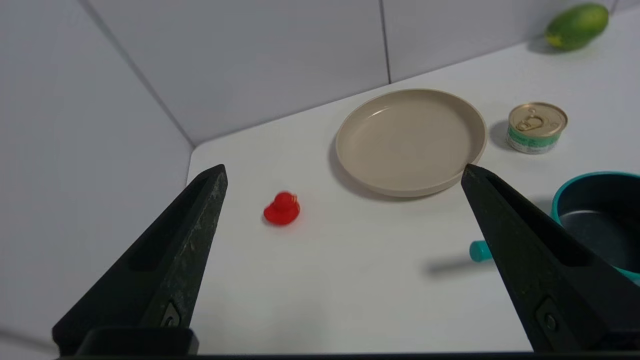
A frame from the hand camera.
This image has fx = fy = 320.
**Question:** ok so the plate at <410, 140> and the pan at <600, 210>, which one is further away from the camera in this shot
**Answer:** The plate

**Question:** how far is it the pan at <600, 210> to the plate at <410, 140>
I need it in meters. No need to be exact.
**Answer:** About 0.24 m

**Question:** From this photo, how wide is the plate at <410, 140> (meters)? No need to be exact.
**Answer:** About 0.21 m

